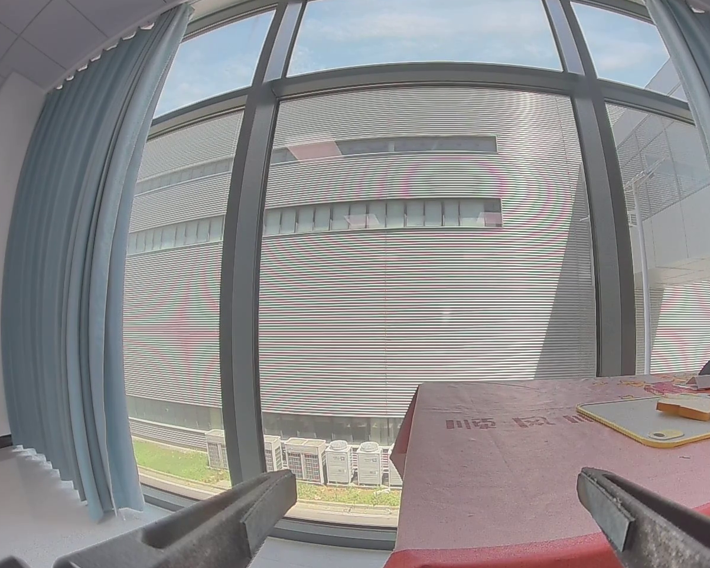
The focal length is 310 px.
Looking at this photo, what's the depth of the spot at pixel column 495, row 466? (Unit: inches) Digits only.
8.9
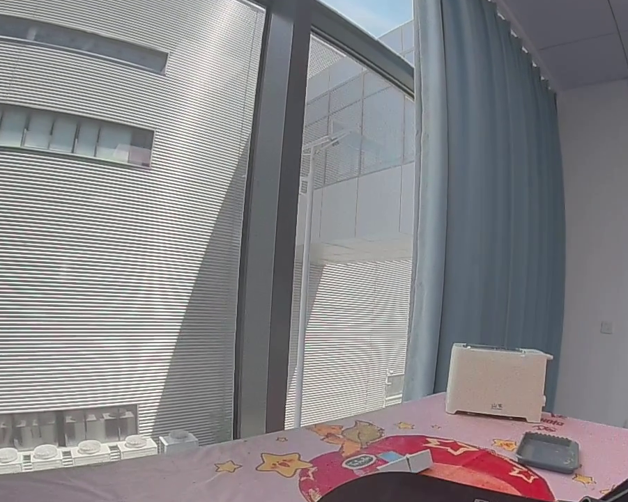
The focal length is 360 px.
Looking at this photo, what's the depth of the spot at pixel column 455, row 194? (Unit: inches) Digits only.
54.0
